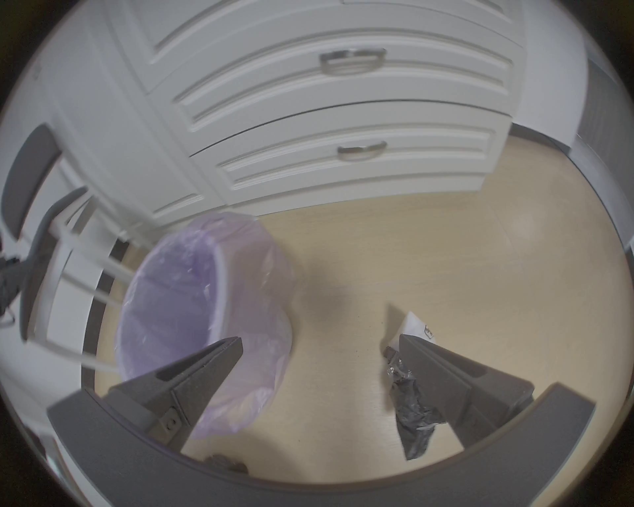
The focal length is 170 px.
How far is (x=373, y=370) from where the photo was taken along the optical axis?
0.876ft

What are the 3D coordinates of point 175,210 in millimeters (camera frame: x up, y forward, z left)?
(148, 471, 483)

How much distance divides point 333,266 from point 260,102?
0.37 metres

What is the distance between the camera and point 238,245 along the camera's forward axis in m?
0.18

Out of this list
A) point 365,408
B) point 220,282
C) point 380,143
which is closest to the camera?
point 220,282

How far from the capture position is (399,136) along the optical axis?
11.84 inches

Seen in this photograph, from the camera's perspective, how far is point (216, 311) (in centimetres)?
12.3

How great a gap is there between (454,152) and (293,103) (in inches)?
15.14

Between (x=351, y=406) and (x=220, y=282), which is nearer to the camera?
(x=220, y=282)

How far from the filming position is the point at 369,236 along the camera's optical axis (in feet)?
1.35

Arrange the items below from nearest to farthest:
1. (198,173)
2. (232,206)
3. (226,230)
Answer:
1. (226,230)
2. (198,173)
3. (232,206)

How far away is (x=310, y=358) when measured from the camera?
0.30 m

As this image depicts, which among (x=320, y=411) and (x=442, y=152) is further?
(x=442, y=152)

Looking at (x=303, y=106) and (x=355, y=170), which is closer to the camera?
(x=303, y=106)

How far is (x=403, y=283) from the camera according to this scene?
1.102 feet

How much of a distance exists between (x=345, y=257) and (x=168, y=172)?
527 mm

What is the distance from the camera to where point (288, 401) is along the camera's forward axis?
0.27 meters

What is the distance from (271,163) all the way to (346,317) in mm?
378

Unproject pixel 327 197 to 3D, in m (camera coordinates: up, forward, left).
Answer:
(0.161, 0.473, -0.030)

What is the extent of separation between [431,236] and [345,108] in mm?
342

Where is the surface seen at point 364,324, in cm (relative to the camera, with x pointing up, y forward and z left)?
(-13.8, 31.4, -9.2)

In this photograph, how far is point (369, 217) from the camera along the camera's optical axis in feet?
1.44

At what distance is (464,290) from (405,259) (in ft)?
0.49
